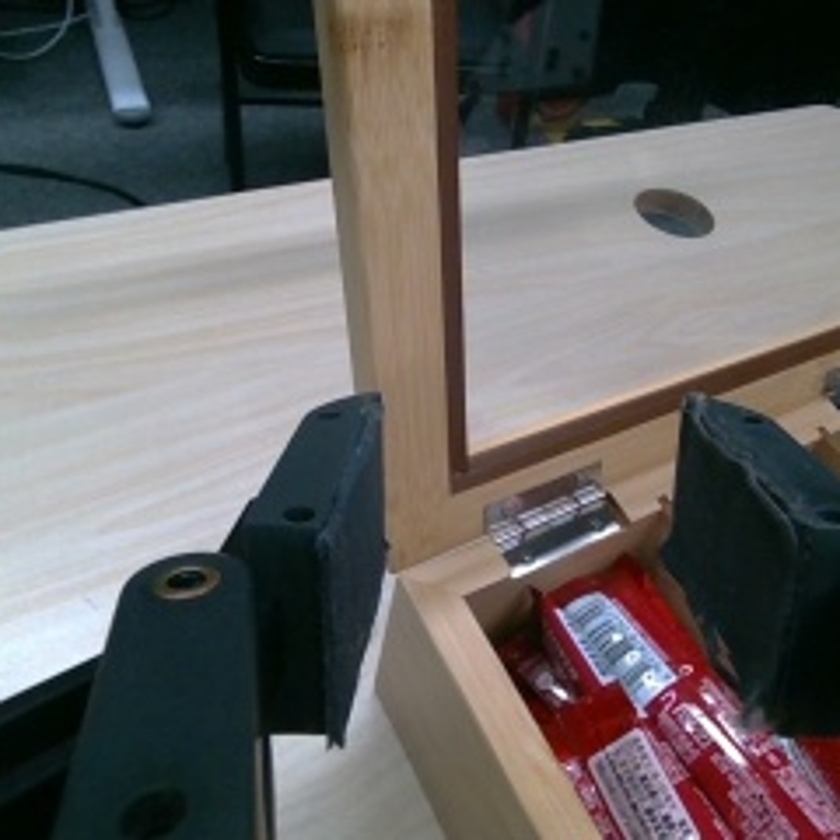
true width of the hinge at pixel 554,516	19mm.
